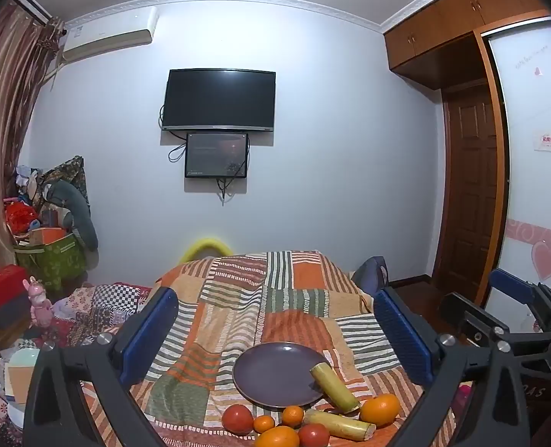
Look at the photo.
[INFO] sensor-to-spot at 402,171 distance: 1.76 meters.
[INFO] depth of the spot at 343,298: 0.72 meters.
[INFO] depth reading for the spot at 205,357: 0.43 meters.
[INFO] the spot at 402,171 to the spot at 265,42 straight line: 1.51 meters.
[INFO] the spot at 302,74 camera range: 1.44 meters.
